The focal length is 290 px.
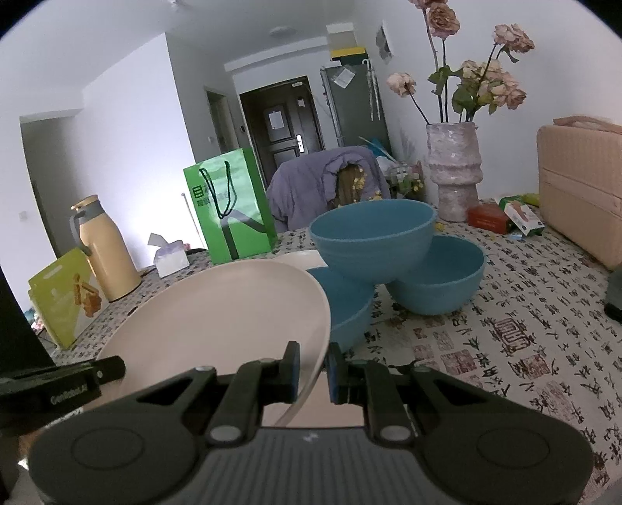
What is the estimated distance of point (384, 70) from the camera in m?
2.136

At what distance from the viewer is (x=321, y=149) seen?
4.714 m

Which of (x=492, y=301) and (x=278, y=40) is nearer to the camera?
(x=492, y=301)

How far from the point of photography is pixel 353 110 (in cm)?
279.7

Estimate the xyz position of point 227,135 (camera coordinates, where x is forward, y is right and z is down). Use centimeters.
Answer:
(382.0, -126.1, -216.5)

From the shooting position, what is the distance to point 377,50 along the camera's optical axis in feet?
6.806

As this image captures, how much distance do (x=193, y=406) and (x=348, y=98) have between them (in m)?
3.394

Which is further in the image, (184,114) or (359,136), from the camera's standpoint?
(359,136)

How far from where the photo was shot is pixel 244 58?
3.664 metres

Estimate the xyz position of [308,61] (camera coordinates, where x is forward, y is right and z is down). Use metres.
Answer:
(3.912, -0.050, -3.745)

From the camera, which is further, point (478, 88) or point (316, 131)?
point (316, 131)

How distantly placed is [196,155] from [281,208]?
2024mm

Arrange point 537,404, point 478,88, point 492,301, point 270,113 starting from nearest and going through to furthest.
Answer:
point 537,404 → point 492,301 → point 478,88 → point 270,113

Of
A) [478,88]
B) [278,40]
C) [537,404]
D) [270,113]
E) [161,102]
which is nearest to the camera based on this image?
[537,404]

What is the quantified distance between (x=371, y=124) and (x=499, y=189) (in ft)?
7.594

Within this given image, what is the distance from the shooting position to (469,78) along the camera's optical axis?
0.490m

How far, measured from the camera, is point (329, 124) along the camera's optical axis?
4.461 m

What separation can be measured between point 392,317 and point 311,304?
9.47 inches

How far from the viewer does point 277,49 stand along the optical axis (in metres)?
3.580

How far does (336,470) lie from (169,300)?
0.232 meters

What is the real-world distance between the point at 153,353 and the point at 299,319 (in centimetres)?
12.4

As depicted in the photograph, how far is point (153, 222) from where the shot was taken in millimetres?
3015

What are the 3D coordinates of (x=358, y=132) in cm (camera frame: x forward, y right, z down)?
(292.4, 52.6, -166.5)
